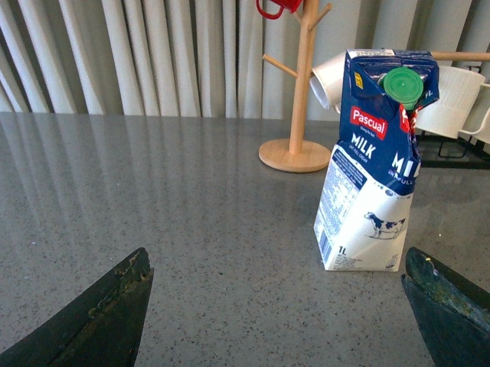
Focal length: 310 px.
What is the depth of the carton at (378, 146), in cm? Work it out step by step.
Actual span ≈ 20.0 cm
Edges: (356, 270), (396, 50)
Span in the image = √((396 - 356)² + (270 - 50)²) = 224 px
Distance = focal length × actual span / span in the image = 310 × 20.0 / 224 = 27.7 cm
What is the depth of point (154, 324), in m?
0.246
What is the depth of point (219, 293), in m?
0.277
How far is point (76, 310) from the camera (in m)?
0.069
